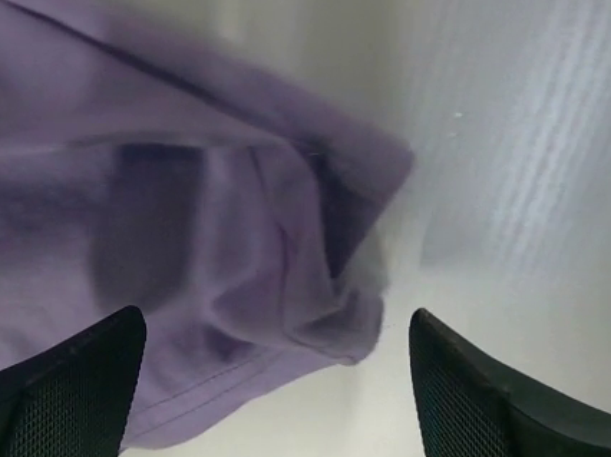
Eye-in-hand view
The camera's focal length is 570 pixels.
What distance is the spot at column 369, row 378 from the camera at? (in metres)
Approximately 0.190 m.

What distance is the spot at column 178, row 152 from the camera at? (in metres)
Approximately 0.151 m.

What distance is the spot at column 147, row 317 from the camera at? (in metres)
Approximately 0.170 m.

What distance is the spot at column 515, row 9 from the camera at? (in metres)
Approximately 0.129 m.

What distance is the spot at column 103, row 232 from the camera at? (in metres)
Approximately 0.159 m.

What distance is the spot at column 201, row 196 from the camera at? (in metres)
Approximately 0.156 m.

